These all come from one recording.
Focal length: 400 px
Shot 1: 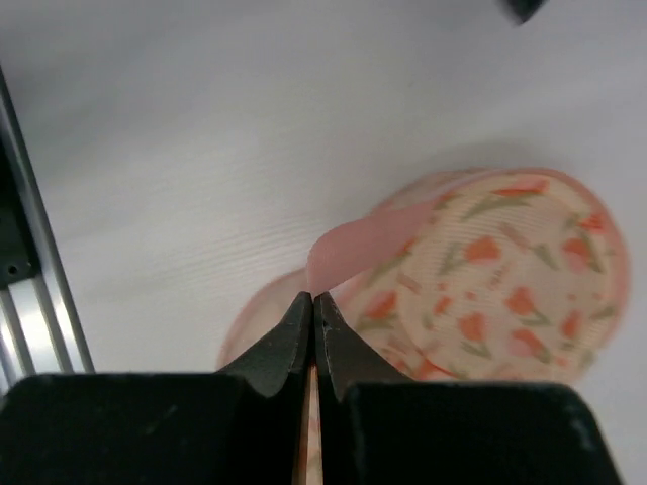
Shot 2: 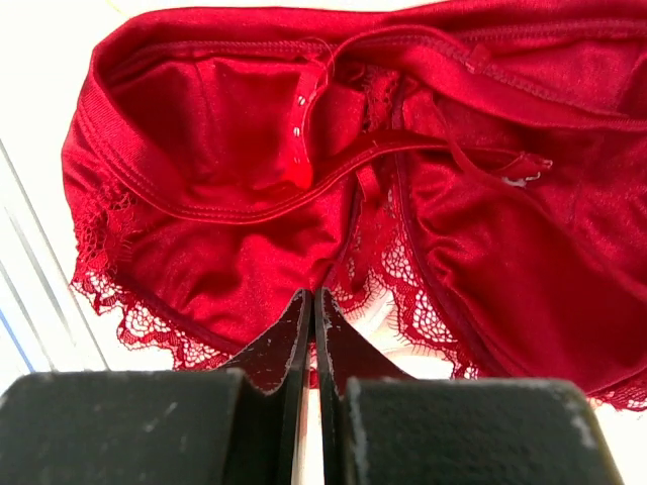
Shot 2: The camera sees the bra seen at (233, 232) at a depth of 0.181 metres.
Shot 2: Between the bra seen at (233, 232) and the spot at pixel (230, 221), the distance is 0.016 metres.
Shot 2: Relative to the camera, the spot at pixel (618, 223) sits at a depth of 0.145 metres.
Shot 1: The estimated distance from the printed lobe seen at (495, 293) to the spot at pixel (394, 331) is 0.073 metres.
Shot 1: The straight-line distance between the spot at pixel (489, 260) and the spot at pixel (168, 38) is 0.297 metres.
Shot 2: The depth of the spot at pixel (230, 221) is 0.165 metres.
